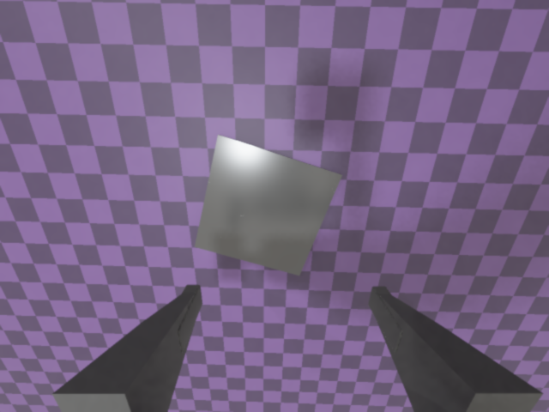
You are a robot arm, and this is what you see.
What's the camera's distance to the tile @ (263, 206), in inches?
6.1in
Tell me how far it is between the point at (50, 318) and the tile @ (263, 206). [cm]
23.9cm
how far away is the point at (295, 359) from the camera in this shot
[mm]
214mm
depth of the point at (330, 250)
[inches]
6.7in
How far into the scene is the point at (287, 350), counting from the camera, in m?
0.210m
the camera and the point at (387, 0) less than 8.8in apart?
Yes
